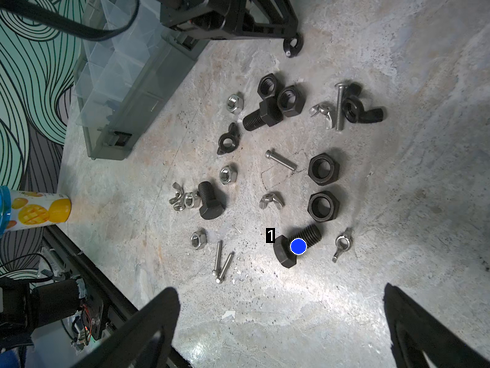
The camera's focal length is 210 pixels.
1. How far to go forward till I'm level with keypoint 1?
7.4 centimeters
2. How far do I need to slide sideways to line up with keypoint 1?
1.9 centimeters to the right
